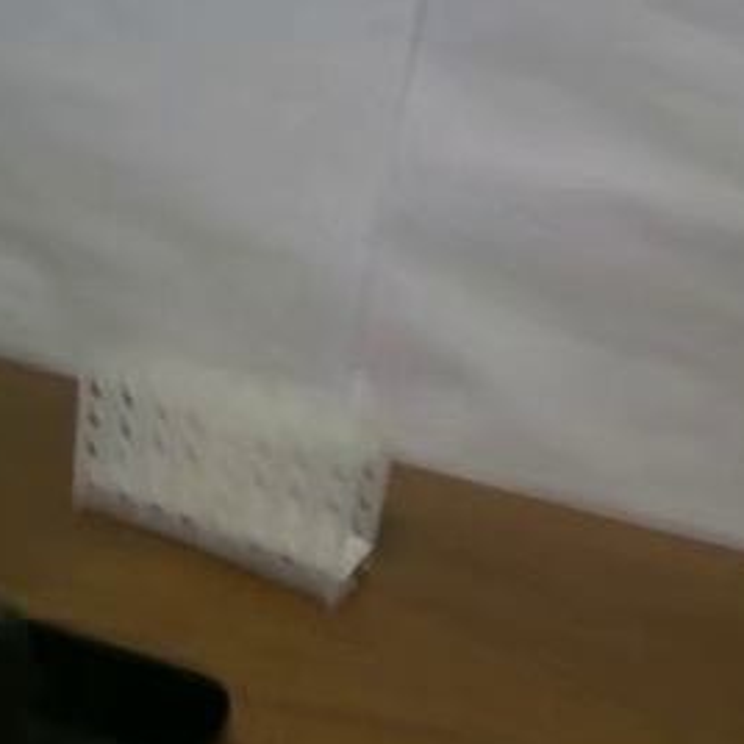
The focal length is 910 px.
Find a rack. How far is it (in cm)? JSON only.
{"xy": [229, 476], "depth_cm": 50.2}
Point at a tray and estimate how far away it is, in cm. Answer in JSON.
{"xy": [112, 684], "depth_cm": 36.8}
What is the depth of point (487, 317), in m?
0.647
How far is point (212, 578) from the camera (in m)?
0.499
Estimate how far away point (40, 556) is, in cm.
48.7
